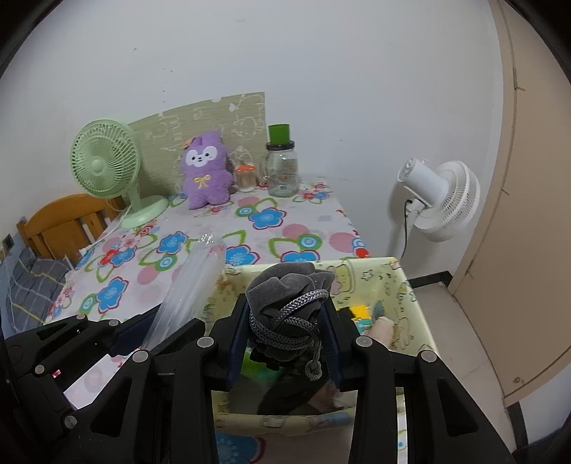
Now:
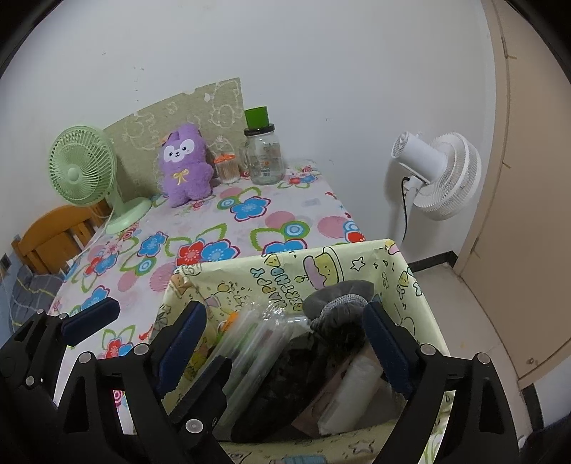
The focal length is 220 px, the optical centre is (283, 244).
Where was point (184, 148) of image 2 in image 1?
[207, 154]
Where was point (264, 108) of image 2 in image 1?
[287, 126]
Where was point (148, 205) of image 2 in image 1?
[166, 204]
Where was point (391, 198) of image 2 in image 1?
[393, 218]
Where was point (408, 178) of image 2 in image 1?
[410, 201]
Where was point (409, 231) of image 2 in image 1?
[408, 249]
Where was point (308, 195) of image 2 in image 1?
[321, 211]
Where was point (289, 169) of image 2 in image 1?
[302, 184]
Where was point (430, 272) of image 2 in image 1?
[426, 290]
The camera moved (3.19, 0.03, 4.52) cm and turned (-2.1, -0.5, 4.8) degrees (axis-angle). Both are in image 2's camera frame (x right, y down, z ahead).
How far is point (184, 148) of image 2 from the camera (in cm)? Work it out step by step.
In image 1: (207, 154)
Lens distortion: too large to triangulate
Depth by eye ~ 48.4 cm
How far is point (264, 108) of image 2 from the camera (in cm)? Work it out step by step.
In image 1: (287, 126)
Lens distortion: too large to triangulate
Depth by eye ~ 41.8 cm
